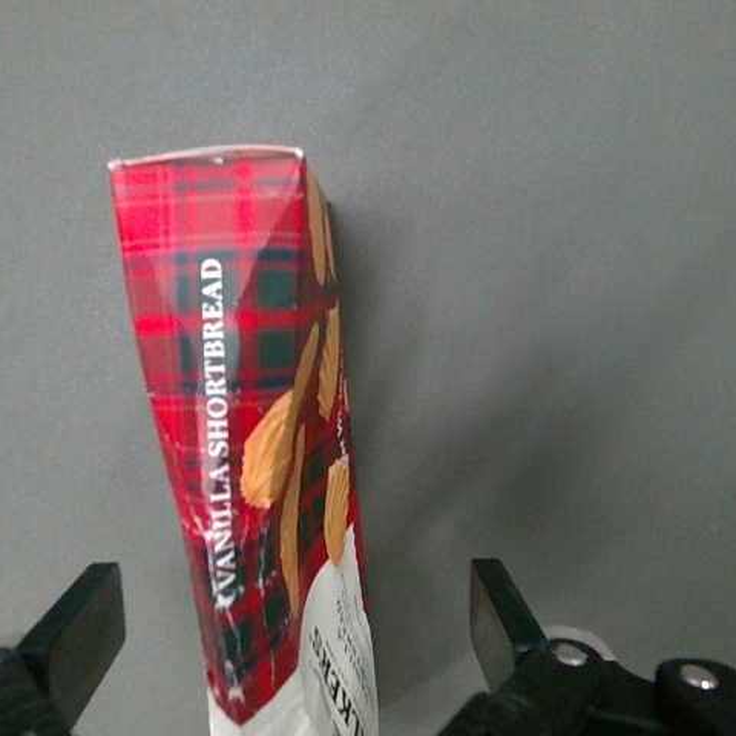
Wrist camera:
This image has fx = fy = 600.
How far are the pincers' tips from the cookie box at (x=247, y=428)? 63 mm
